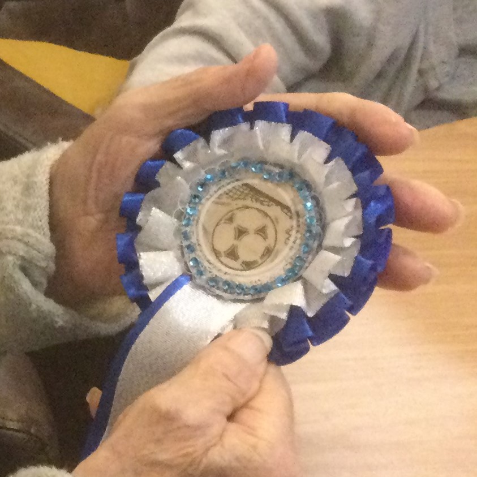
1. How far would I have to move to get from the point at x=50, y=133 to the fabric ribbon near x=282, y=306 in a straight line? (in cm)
17.0 cm
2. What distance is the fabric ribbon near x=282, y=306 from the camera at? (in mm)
277 mm
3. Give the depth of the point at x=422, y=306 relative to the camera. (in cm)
33.0 cm
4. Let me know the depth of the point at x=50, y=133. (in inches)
15.3 in
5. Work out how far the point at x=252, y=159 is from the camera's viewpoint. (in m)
0.300 m
